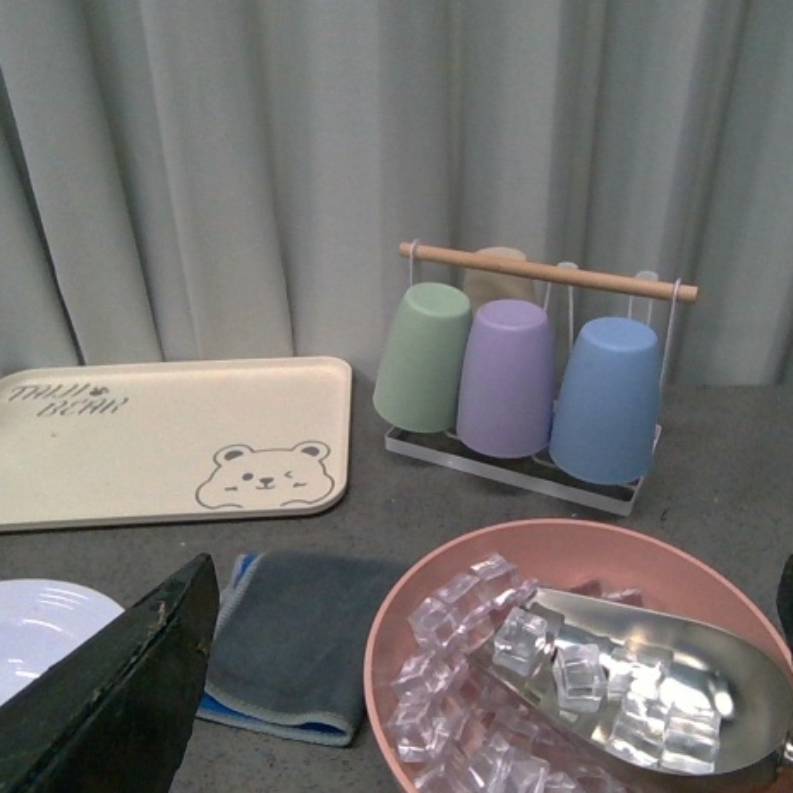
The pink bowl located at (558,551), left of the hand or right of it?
right
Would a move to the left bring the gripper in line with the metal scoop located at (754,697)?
nope
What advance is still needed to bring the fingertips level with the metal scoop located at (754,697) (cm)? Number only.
11.9
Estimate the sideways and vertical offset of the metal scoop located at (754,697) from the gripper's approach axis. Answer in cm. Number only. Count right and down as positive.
(13.3, 18.3)
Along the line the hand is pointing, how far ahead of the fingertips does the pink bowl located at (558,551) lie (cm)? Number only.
23.1
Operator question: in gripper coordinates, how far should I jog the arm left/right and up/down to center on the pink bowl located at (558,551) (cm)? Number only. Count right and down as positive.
(6.7, 19.8)
